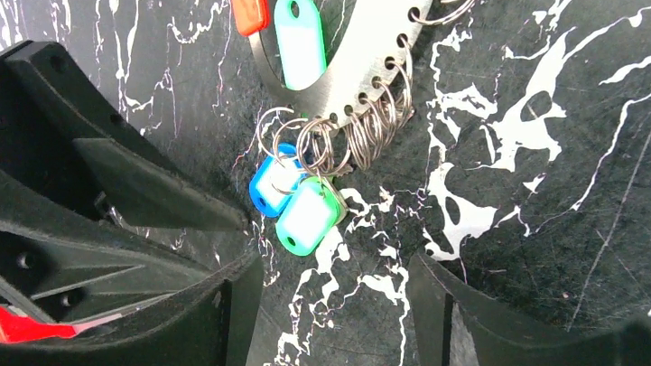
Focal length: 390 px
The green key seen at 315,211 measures 0.023 m across.
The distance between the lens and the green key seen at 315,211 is 0.172 m.
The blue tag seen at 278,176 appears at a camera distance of 0.184 m.
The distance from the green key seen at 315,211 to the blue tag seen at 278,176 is 0.027 m.
